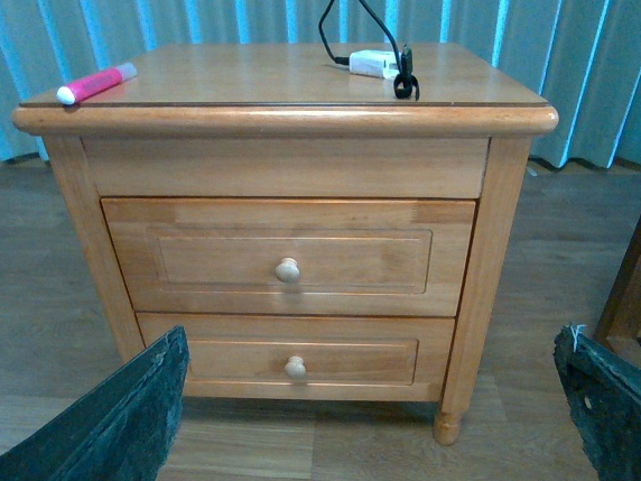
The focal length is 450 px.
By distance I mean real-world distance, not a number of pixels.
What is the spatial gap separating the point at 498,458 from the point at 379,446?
168mm

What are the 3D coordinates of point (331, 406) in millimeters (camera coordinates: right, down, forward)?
(17, 263, 707)

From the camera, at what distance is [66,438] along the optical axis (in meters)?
0.066

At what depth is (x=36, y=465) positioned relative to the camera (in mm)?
62

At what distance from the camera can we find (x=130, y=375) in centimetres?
8.1

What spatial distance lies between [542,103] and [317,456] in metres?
0.534

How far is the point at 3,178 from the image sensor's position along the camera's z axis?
4.890 ft

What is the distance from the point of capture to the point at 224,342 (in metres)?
0.540

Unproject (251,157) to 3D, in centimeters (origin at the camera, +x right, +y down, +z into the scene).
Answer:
(-6.4, -7.7, 41.3)

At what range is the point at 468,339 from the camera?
1.706ft

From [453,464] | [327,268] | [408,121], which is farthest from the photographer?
[453,464]

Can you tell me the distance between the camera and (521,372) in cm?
75.7

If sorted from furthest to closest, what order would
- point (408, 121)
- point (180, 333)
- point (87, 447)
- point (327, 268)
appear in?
point (327, 268) → point (408, 121) → point (180, 333) → point (87, 447)

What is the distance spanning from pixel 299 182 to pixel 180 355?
338mm

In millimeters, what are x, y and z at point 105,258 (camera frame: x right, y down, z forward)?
(-231, 19, 481)

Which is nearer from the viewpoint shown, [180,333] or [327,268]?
[180,333]

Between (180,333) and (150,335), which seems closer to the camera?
(180,333)

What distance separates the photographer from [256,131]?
0.391 m

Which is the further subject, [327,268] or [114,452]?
[327,268]

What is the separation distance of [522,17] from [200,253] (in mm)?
1282

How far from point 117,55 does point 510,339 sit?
1378 millimetres

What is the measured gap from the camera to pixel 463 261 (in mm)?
461

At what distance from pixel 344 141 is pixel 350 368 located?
0.292 meters
